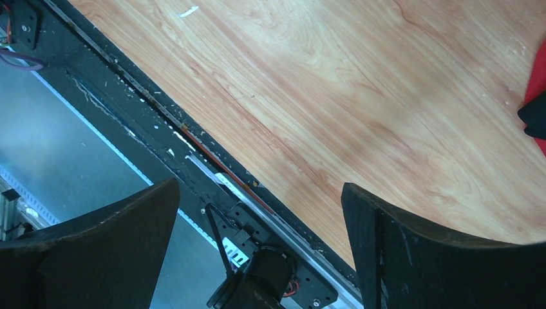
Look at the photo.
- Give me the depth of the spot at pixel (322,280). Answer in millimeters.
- It's about 397 mm away.
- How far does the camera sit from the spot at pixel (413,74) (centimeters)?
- Depth: 26 cm.
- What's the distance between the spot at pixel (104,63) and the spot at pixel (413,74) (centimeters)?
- Straight line: 41 cm.
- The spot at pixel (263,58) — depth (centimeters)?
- Approximately 31 cm.
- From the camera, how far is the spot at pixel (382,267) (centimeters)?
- Estimated at 9 cm.
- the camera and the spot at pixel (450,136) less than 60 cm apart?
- Yes.
